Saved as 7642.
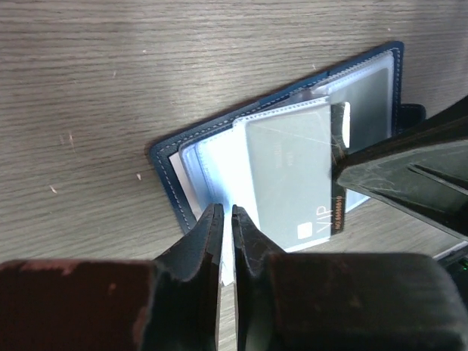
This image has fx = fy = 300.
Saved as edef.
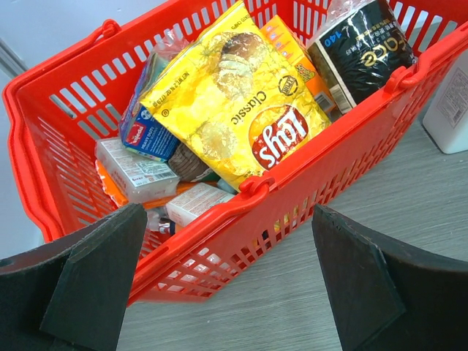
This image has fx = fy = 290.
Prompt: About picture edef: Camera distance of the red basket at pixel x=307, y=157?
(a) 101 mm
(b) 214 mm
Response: (b) 214 mm

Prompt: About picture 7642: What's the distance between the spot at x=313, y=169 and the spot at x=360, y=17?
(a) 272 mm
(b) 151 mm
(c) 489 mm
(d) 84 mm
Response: (d) 84 mm

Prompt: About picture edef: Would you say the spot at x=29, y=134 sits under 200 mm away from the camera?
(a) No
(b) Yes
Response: (a) No

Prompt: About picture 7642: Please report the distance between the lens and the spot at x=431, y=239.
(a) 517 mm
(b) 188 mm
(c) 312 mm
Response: (c) 312 mm

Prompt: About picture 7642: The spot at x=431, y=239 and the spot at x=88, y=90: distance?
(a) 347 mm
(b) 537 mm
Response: (a) 347 mm

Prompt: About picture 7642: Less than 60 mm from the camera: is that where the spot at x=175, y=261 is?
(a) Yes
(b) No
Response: (b) No

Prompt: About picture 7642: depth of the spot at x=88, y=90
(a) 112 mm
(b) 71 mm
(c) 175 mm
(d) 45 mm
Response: (a) 112 mm

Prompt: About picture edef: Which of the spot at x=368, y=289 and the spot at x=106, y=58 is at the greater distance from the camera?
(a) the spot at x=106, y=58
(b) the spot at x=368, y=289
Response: (a) the spot at x=106, y=58

